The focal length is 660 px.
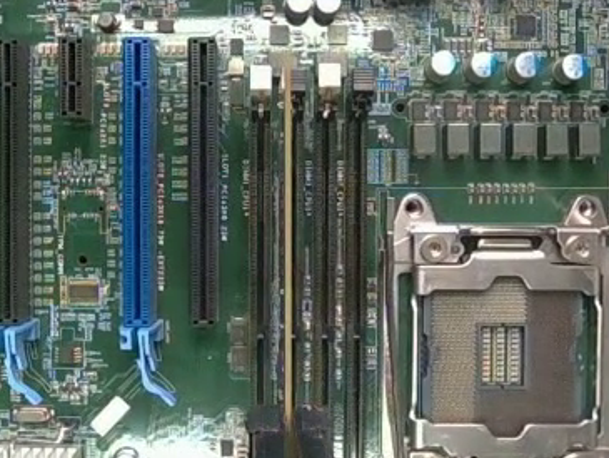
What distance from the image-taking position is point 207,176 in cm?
20.6

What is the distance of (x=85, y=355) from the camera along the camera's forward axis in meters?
0.211

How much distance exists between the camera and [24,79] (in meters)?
0.203

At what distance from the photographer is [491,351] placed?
8.58 inches

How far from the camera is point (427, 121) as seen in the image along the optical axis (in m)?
0.215

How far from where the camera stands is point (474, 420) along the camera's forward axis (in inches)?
8.55

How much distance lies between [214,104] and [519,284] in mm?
113

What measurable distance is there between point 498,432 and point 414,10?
0.138 metres

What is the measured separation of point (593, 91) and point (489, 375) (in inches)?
3.86

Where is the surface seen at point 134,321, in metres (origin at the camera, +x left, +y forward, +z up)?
(0.053, 0.202, -0.029)

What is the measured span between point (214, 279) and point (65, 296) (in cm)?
4.9

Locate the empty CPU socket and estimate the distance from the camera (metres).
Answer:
(501, 358), 0.218 metres

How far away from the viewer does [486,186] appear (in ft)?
0.712

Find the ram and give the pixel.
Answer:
(291,231)

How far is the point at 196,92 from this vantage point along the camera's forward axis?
0.200 m

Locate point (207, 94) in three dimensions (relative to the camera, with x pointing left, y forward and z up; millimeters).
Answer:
(30, 201, 42)
